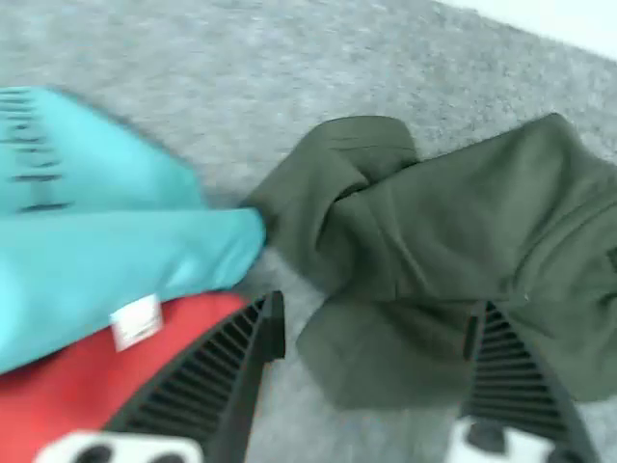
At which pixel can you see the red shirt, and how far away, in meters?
[78, 391], 0.149 meters

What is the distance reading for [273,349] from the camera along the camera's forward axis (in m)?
0.12

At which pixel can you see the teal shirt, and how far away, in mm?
(107, 242), 145 mm

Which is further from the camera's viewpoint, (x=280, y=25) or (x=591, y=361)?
(x=280, y=25)

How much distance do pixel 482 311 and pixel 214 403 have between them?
2.82 inches

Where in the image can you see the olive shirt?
[453,232]

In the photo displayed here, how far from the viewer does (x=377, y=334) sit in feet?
0.73

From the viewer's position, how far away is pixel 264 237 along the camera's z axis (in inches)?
8.84

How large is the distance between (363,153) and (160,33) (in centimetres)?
12.8

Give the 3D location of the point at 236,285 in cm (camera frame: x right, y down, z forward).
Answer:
(-3.6, 2.7, 21.9)

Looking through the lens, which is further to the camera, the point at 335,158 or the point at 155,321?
the point at 335,158

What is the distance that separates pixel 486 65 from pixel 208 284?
204 mm

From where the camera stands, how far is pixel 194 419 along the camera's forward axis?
0.08 m

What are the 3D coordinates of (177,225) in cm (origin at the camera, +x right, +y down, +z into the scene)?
(-5.0, -0.3, 16.7)

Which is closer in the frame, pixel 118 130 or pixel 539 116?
pixel 118 130

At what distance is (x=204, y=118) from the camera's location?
232 mm

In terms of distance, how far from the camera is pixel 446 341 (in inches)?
8.82

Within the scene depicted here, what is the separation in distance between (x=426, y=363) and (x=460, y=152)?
11.1cm

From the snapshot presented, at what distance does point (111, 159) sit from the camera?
0.661 feet

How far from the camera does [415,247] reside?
0.22m
